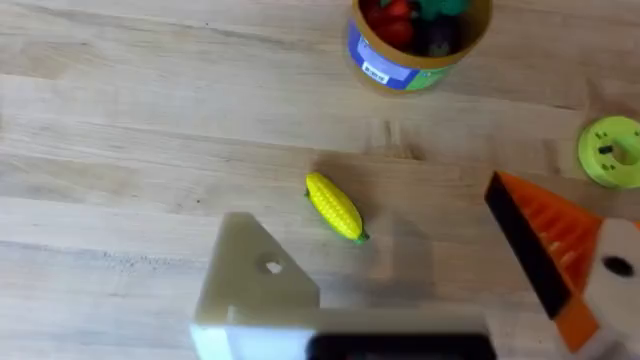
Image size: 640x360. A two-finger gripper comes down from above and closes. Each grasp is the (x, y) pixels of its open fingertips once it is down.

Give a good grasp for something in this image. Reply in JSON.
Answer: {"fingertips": [[316, 228], [351, 196]]}

